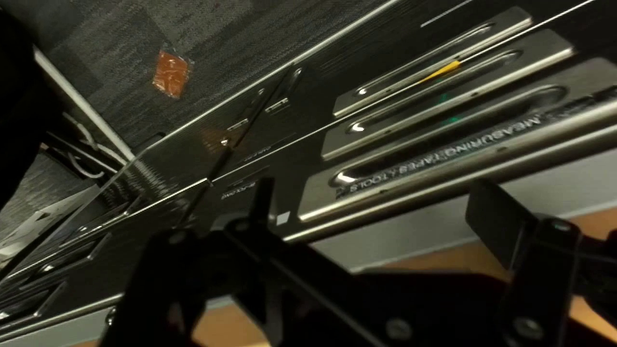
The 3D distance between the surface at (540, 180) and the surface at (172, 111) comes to 137.7 centimeters.
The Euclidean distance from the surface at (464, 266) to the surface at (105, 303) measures 33.6 centimeters.
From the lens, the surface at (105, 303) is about 34.4 centimeters away.
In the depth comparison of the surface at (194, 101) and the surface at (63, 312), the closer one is the surface at (63, 312).
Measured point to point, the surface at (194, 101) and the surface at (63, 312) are 104.4 centimeters apart.
